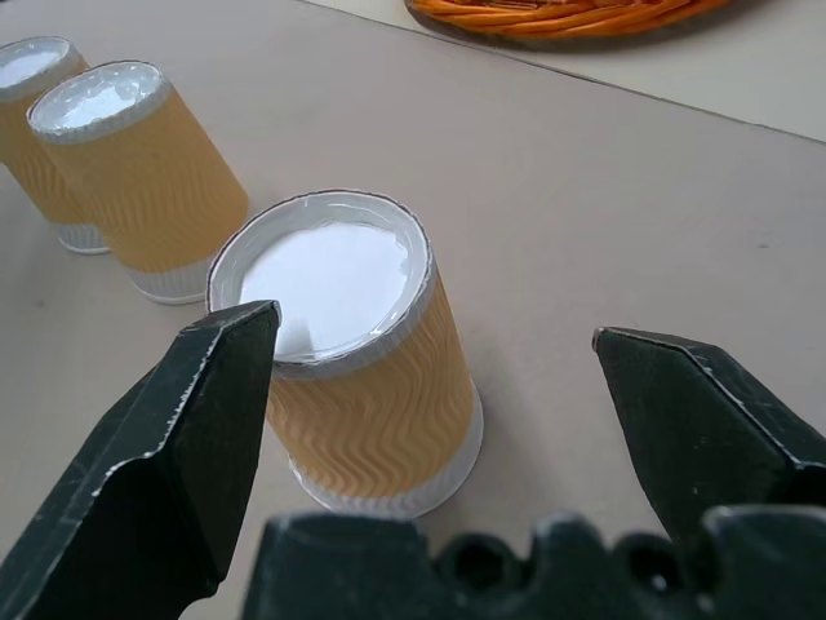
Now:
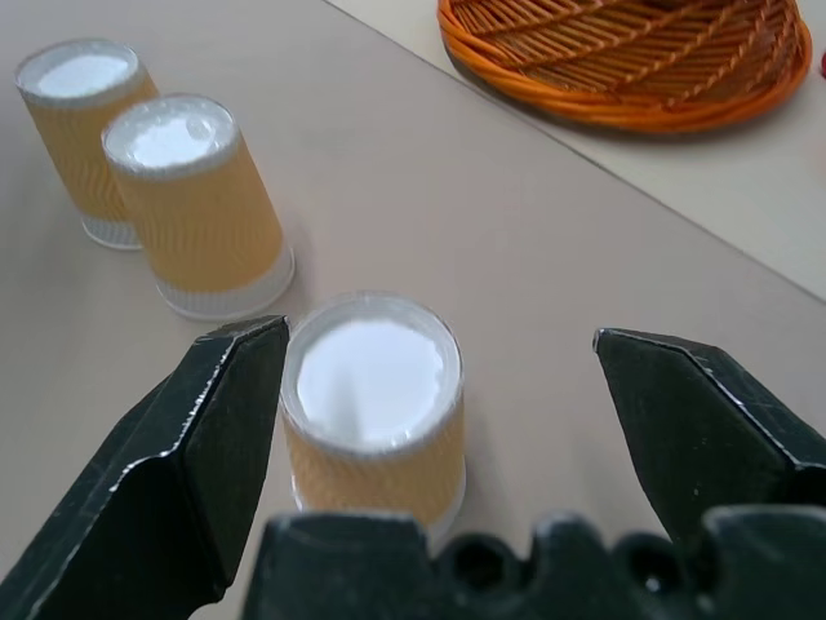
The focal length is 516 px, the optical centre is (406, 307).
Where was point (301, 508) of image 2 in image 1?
[287, 470]
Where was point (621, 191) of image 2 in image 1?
[613, 96]
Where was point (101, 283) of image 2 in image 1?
[74, 286]
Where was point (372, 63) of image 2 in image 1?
[334, 39]
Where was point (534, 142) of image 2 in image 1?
[511, 71]
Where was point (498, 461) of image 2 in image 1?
[510, 386]
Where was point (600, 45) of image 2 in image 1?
out of view
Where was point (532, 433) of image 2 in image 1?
[546, 350]
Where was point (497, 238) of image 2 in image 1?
[482, 166]
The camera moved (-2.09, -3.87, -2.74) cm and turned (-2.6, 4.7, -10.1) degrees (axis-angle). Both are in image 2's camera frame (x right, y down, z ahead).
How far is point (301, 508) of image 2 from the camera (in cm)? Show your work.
Same point in image 1: (287, 470)
Lens distortion: small
Corrected for the turn = (287, 470) rotated by (2.6, -4.7, 10.1) degrees = (218, 421)
Shift in y = 421 - 508 = -87 px
Pixels from centre = 421 - 307 = 114 px
Depth = (focal length * move down - pixels from centre * move ahead) / shift = (516 * (-3.87) - 114 * (-2.74)) / (-87) = (-1996.92 - (-312.36)) / (-87) = -1684.56 / (-87) = 19.4 cm
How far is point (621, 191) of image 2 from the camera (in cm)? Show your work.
Same point in image 1: (613, 96)
Lens distortion: small
Corrected for the turn = (613, 96) rotated by (2.6, -4.7, 10.1) degrees = (604, 111)
Shift in y = 111 - 191 = -80 px
Pixels from centre = 111 - 307 = -196 px
Depth = (focal length * move down - pixels from centre * move ahead) / shift = (516 * (-3.87) - (-196) * (-2.74)) / (-80) = (-1996.92 - 537.04) / (-80) = -2533.96 / (-80) = 31.7 cm
